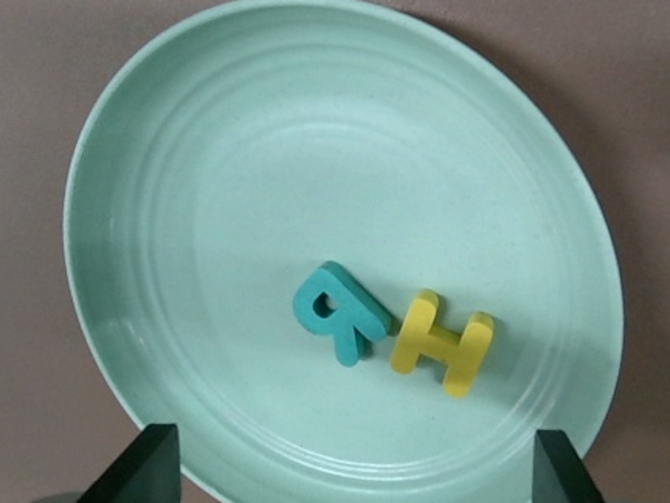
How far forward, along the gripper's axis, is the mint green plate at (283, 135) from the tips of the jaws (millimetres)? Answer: 54 millimetres from the fingertips.
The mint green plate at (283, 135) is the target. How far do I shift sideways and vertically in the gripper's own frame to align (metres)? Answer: It's 0.029 metres left and 0.091 metres up.
